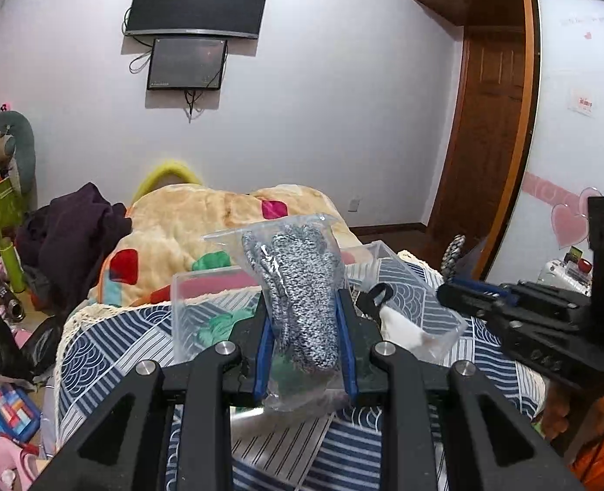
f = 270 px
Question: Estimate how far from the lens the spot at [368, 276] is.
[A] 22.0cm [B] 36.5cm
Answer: [B] 36.5cm

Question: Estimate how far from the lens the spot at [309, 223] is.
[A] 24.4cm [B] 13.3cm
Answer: [B] 13.3cm

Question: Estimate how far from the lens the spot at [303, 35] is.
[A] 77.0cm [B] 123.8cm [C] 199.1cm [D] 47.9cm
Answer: [B] 123.8cm

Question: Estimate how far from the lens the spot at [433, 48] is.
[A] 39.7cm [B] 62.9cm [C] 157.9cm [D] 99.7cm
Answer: [C] 157.9cm

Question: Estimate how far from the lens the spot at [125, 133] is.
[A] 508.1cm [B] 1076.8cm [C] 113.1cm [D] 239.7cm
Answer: [C] 113.1cm

